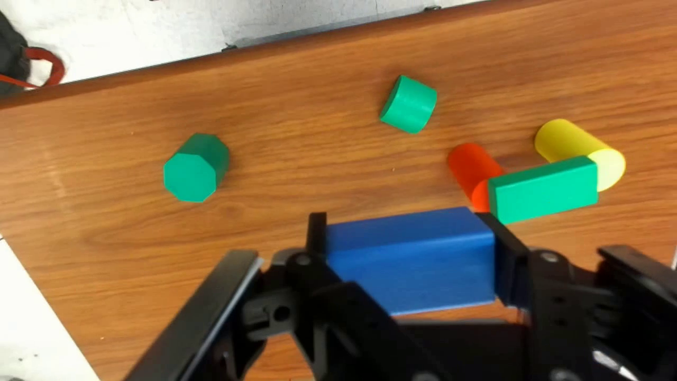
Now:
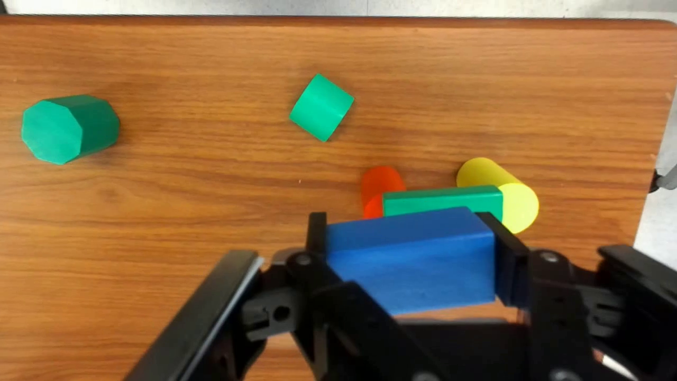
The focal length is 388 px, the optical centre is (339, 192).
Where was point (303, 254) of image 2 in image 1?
on the gripper
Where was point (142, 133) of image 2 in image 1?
[249, 156]
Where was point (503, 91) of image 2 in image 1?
[574, 57]
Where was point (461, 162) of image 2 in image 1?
[538, 126]
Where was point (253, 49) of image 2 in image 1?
[338, 64]
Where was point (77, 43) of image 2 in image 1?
[181, 90]
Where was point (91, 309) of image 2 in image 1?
hidden
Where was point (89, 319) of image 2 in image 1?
hidden
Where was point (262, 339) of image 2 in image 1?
on the gripper
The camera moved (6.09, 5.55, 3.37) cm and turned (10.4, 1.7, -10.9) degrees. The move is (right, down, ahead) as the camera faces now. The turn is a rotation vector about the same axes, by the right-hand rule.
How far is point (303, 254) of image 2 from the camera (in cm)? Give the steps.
Match in image 1: it moves with the camera, so can't triangulate
Depth by eye ≈ 12.2 cm
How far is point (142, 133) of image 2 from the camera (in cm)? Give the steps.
Match in image 1: (249, 156)
Lens distortion: small
Corrected for the turn = (249, 156) rotated by (-10.4, -1.7, 10.9) degrees = (239, 209)
Disparity in x = 239 − 142 = 97 px
Pixels from centre = 239 − 339 = -100 px
Depth = (focal length × move right − pixels from centre × move ahead) ÷ disparity = (388 × 6.09 − (-100) × 3.37) ÷ 97 = (2362.92 − (-337)) ÷ 97 = 2699.92 ÷ 97 = 27.8 cm
